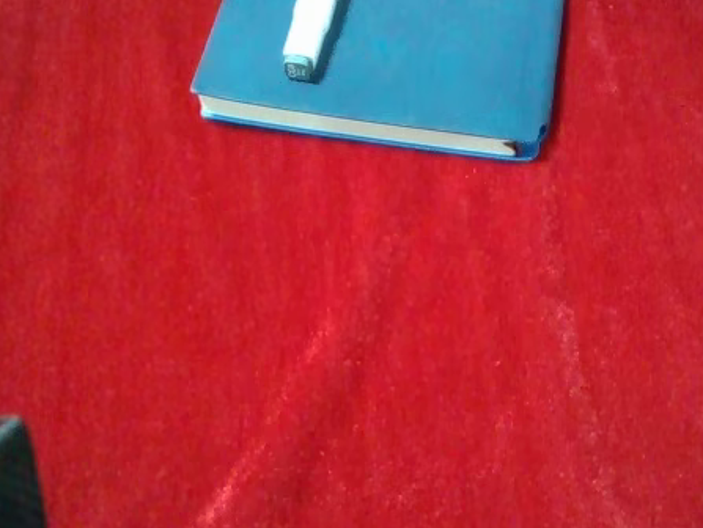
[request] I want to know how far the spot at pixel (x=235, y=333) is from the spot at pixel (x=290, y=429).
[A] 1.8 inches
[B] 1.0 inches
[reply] [A] 1.8 inches
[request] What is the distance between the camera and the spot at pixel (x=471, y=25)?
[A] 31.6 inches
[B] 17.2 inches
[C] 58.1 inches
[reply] [B] 17.2 inches
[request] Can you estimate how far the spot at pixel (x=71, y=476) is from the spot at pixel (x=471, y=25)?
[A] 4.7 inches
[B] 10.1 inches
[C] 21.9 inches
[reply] [B] 10.1 inches
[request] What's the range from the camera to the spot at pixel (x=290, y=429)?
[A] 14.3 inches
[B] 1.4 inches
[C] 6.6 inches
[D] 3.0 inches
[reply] [A] 14.3 inches
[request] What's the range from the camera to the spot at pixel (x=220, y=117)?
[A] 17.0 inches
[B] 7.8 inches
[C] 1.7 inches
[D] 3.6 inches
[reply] [A] 17.0 inches
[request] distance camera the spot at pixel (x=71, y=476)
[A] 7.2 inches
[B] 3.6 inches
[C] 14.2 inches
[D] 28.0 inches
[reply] [C] 14.2 inches
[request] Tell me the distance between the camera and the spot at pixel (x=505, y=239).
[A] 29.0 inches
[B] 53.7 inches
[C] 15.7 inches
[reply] [C] 15.7 inches
